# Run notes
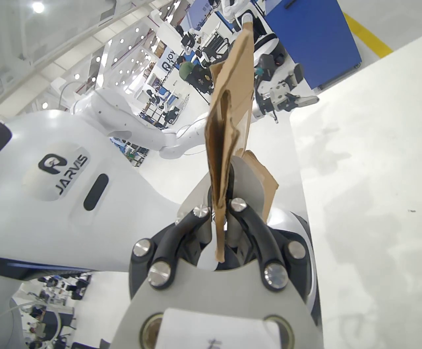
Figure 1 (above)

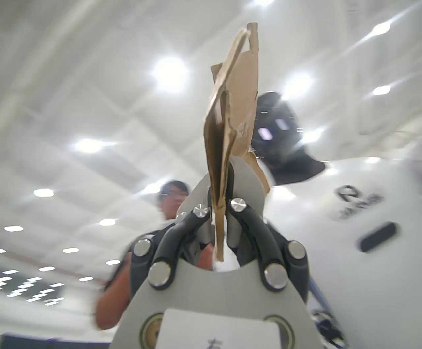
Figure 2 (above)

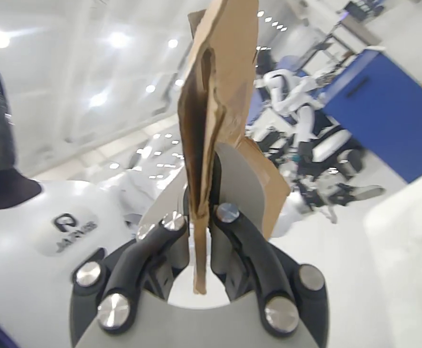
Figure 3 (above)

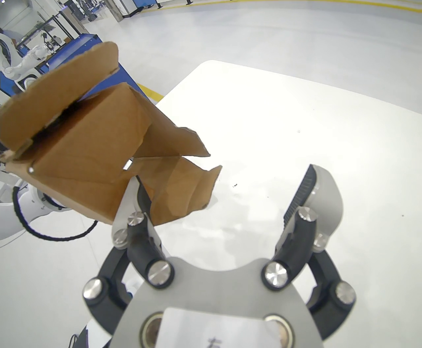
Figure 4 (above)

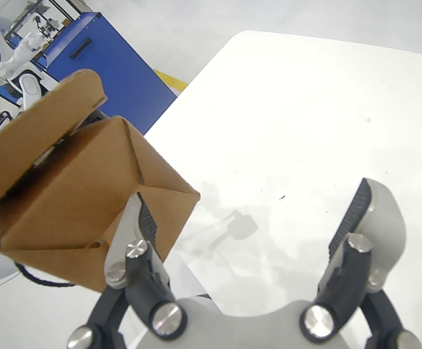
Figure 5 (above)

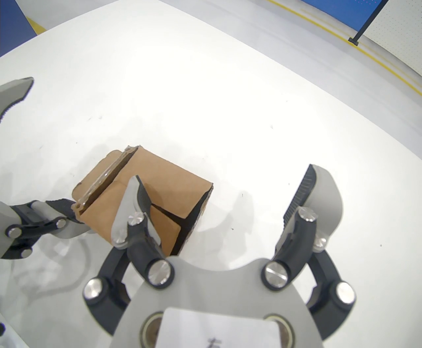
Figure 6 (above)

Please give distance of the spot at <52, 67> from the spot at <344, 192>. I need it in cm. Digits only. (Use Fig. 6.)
55.2

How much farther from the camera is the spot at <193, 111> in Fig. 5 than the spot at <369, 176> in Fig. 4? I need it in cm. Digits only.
28.5

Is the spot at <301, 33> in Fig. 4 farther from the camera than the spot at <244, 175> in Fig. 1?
yes

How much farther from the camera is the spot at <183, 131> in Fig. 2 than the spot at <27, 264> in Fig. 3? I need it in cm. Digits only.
343.2

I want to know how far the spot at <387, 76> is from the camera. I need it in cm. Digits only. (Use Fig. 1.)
43.5

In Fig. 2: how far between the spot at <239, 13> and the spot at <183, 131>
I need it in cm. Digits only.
237.8

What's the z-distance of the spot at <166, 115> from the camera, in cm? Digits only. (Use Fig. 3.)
709.1

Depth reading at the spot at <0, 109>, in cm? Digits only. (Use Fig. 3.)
36.0

